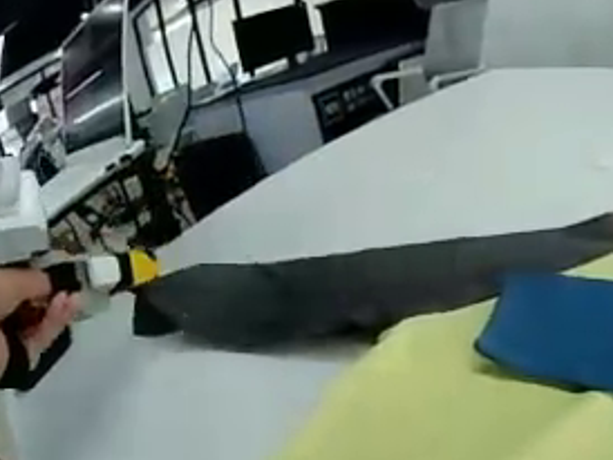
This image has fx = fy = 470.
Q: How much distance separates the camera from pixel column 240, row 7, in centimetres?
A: 486.8 centimetres or so.
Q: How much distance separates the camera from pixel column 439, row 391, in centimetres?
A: 22.7 centimetres or so.
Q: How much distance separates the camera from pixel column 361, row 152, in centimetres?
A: 68.2 centimetres or so.
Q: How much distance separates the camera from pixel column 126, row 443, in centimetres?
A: 29.6 centimetres or so.
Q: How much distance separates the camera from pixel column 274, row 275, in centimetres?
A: 38.1 centimetres or so.
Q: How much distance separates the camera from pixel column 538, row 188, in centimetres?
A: 40.4 centimetres or so.
